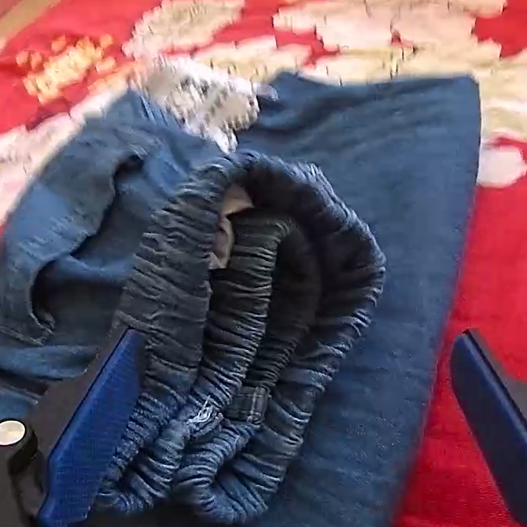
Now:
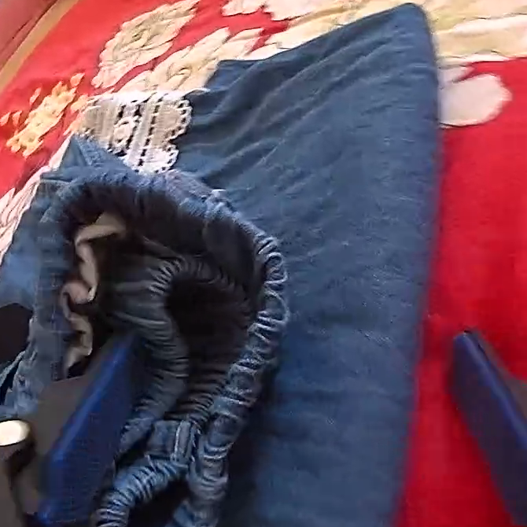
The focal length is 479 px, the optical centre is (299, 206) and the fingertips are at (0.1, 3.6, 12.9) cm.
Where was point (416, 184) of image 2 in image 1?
[457, 223]
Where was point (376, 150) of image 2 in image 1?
[429, 189]
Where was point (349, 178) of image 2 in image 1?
[404, 206]
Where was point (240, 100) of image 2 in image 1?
[309, 114]
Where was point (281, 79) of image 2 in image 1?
[346, 106]
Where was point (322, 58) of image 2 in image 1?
[387, 99]
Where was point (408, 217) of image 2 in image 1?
[448, 247]
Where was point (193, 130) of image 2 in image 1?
[257, 126]
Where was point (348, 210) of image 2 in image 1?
[402, 231]
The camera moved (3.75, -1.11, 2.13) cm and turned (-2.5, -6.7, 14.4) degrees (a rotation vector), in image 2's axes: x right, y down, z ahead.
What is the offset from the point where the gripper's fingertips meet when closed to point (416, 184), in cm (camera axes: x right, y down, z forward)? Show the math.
Match in image 1: (457, 223)
Lens distortion: small
Without the rotation = (457, 223) rotated by (2.5, 6.7, -14.4) degrees = (518, 154)
Shift in x = 518 - 416 = 102 px
Pixels from centre = 518 - 299 = 219 px
Depth = (focal length * move right - pixels from centre * move ahead) / shift = (479 * 3.75 - 219 * 2.13) / 102 = (1796.25 - 466.47) / 102 = 1329.78 / 102 = 13.0 cm
Right of the camera = (x - centre x) * depth / focal length = (416 - 299) * 13.0 / 479 = 3.2 cm
Down from the camera = (y - centre y) * depth / focal length = (184 - 206) * 13.0 / 479 = -0.6 cm
From the fingertips = (right, down, depth) - fingertips = (3.2, -0.6, 13.0) - (0.1, 3.6, 12.9) = (3.1, -4.2, 0.1) cm
If I closed now, would that point be between the fingertips? no
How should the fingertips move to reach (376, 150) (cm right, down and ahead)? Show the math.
Match in image 1: (429, 189)
Lens distortion: small
Without the rotation = (429, 189) rotated by (2.5, 6.7, -14.4) degrees = (480, 127)
Shift in x = 480 - 376 = 104 px
Pixels from centre = 480 - 299 = 181 px
Depth = (focal length * move right - pixels from centre * move ahead) / shift = (479 * 3.75 - 181 * 2.13) / 104 = (1796.25 - 385.53) / 104 = 1410.72 / 104 = 13.6 cm
Right of the camera = (x - centre x) * depth / focal length = (376 - 299) * 13.6 / 479 = 2.2 cm
Down from the camera = (y - centre y) * depth / focal length = (150 - 206) * 13.6 / 479 = -1.6 cm
From the fingertips = (right, down, depth) - fingertips = (2.2, -1.6, 13.6) - (0.1, 3.6, 12.9) = (2.1, -5.2, 0.7) cm
If I closed now, would that point be between the fingertips? no
